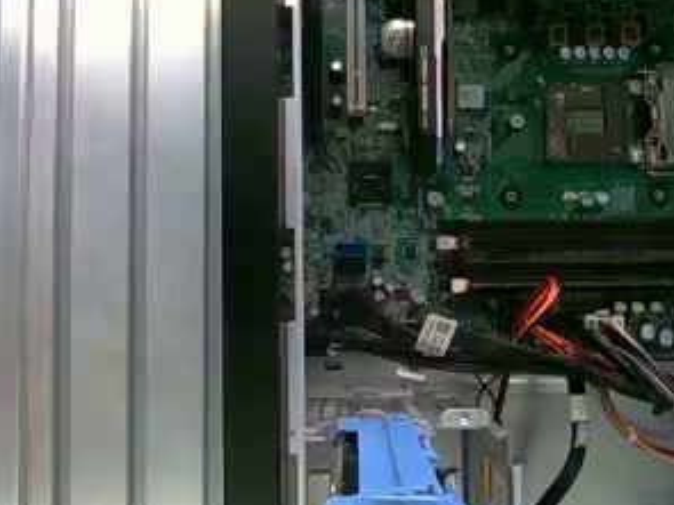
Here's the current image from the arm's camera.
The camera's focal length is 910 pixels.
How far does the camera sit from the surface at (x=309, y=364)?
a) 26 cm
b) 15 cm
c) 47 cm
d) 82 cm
c
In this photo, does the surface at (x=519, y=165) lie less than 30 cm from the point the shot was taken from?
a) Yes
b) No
b
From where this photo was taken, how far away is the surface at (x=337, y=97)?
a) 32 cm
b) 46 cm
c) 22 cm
b
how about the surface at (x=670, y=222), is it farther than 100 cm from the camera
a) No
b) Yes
a
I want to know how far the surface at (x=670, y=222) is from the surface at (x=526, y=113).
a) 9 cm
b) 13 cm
a
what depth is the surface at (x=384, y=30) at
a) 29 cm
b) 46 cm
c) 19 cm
b
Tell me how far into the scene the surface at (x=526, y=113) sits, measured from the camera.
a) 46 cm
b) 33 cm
a
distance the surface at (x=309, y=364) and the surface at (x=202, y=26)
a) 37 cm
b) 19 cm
b
